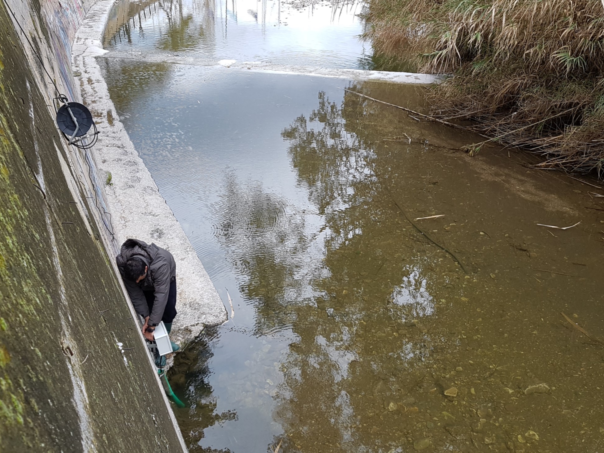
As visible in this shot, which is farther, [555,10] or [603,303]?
[555,10]

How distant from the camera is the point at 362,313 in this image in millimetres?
4220

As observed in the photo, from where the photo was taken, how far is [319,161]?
681 cm

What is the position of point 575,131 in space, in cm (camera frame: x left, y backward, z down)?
(-389, -648, -135)

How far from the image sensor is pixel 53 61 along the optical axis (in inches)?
204

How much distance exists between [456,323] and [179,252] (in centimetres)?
272

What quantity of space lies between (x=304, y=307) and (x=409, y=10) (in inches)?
370

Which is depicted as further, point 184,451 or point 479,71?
point 479,71

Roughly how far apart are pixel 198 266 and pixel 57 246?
9.10 feet

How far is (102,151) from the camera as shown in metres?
6.04

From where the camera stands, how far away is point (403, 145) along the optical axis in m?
7.46

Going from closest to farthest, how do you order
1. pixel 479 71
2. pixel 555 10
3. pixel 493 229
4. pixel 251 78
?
pixel 493 229 < pixel 555 10 < pixel 479 71 < pixel 251 78

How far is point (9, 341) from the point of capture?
1000mm

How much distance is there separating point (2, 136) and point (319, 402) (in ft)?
8.89

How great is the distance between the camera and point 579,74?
685 cm

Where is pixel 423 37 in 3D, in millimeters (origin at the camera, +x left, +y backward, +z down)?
(-2654, -9994, -4145)

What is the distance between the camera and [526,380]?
12.0 ft

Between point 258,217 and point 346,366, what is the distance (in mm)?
2328

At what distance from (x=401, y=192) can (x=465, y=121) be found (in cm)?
310

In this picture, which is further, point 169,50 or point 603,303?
point 169,50

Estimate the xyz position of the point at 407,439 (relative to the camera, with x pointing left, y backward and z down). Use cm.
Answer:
(-74, -319, 149)

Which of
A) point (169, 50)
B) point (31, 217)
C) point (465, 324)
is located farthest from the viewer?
point (169, 50)

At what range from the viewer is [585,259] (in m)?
5.03
